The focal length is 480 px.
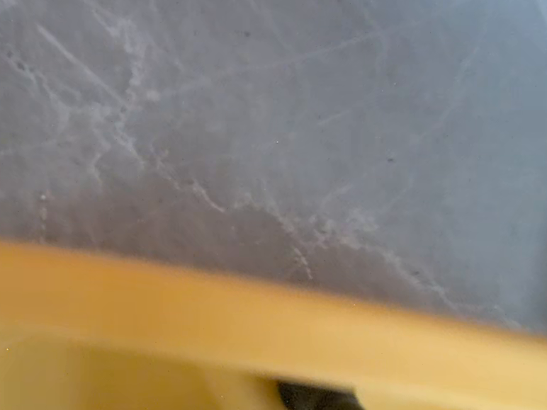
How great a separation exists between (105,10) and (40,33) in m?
0.014

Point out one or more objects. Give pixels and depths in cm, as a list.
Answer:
- yellow tray (114, 287): 3.2 cm

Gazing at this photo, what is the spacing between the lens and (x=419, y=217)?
0.107 meters

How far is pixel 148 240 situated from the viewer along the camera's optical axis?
0.097m

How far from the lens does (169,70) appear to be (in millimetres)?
96

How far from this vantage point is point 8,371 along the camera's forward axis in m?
0.089

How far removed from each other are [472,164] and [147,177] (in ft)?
0.223

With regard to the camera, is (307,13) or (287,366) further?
(307,13)

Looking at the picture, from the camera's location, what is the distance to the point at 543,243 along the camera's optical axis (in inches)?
4.42

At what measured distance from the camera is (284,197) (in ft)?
0.334

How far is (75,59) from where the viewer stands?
0.093m

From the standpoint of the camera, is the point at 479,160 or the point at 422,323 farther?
the point at 479,160

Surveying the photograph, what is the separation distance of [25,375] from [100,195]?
38mm

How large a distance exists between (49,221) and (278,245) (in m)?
0.048

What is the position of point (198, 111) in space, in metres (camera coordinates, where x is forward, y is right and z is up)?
(0.098, -0.016, 0.018)

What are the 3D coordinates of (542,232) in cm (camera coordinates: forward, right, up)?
(11.2, 5.5, -0.6)

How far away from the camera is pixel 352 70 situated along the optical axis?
0.339 feet
